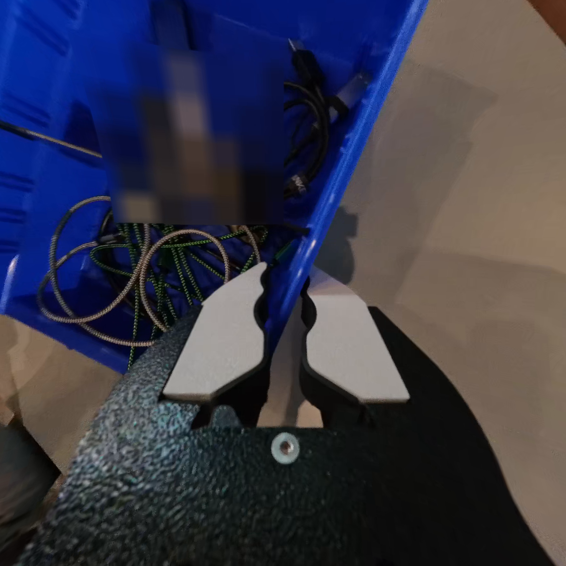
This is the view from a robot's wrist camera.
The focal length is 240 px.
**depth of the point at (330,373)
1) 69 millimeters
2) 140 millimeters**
1)

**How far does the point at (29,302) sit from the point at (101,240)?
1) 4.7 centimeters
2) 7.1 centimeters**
2)

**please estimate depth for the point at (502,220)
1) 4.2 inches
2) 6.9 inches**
2)

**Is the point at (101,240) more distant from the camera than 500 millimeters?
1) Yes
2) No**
2)

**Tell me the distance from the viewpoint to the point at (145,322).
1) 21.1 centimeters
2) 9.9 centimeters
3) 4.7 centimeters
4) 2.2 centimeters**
1)

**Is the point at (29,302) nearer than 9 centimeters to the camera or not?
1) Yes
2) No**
2)

